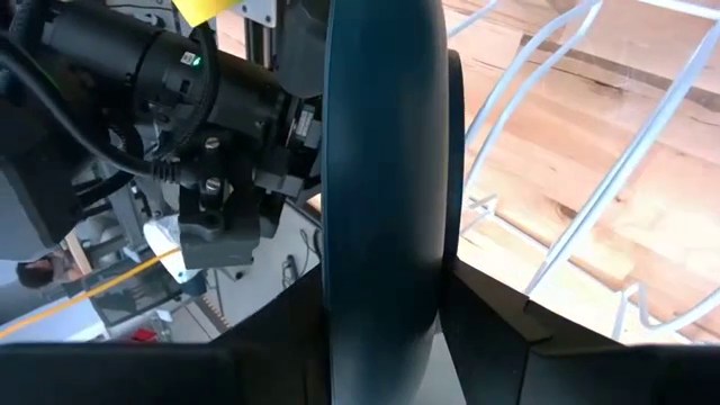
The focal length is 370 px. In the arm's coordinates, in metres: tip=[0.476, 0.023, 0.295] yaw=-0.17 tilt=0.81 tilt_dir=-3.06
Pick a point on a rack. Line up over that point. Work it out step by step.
Rack: at (585, 169)
Where the gripper would land: (643, 97)
Gap right in the image ~ -0.023 m
Gap up in the image ~ -0.070 m
Image right, in the arm's axes = (cos(yaw), sin(yaw)) = (cos(-0.17), sin(-0.17)) = (0.986, -0.169)
Image up, in the arm's axes = (-sin(yaw), cos(yaw)) = (0.169, 0.986)
Move = gap right * image right + gap up * image up = -0.023 * (0.986, -0.169) + (-0.070) * (0.169, 0.986) = (-0.035, -0.065) m
Goal = tip + move = (0.476, 0.023) + (-0.035, -0.065) = (0.441, -0.042) m
Distance to move = sqrt((-0.035)**2 + (-0.065)**2) = 0.074 m
Lined up before moving (within 0.02 m)? 0.074 >= 0.02, so no
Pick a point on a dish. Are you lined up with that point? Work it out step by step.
Dish: at (383, 169)
Where the gripper would land: (643, 97)
Gap right in the image ~ 0.008 m, after correcting for the viewing angle (in raw pixels, the point is left of the landing spot)
Gap up in the image ~ 0.041 m, after correcting for the viewing angle (in raw pixels, the point is below the landing spot)
Image right, in the arm's axes = (cos(yaw), sin(yaw)) = (cos(-0.17), sin(-0.17)) = (0.986, -0.169)
Image up, in the arm's axes = (-sin(yaw), cos(yaw)) = (0.169, 0.986)
Move = gap right * image right + gap up * image up = 0.008 * (0.986, -0.169) + 0.041 * (0.169, 0.986) = (0.015, 0.039) m
Goal = tip + move = (0.476, 0.023) + (0.015, 0.039) = (0.491, 0.062) m
Distance to move = sqrt(0.015**2 + 0.039**2) = 0.042 m
Lined up (within 0.02 m)? 0.042 >= 0.02, so no
